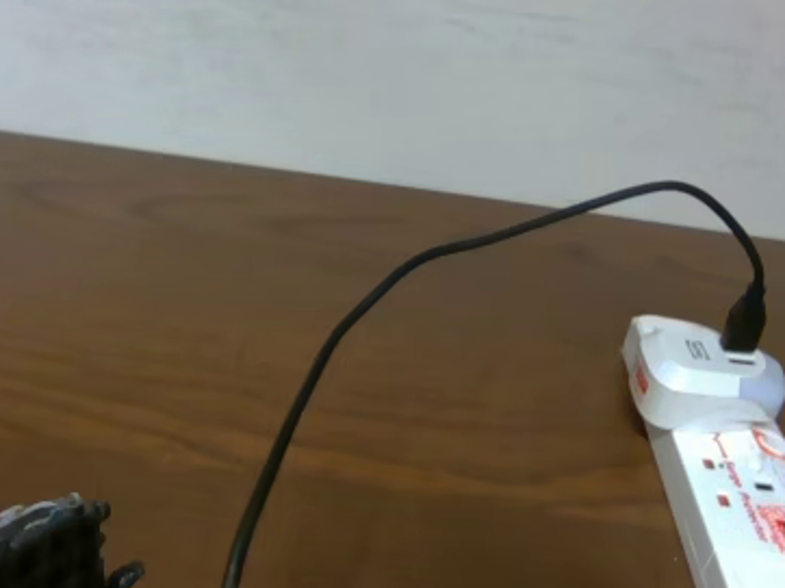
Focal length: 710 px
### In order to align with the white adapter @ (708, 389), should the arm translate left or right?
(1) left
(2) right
2

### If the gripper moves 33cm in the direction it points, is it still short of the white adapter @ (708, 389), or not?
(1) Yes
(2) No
2

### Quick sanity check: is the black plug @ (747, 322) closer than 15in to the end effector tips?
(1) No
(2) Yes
2

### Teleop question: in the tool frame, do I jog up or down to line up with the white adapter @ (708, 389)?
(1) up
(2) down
2

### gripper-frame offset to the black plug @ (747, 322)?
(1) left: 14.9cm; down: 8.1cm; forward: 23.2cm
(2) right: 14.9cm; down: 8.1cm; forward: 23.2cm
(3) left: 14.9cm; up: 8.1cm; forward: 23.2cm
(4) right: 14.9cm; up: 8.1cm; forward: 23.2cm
2

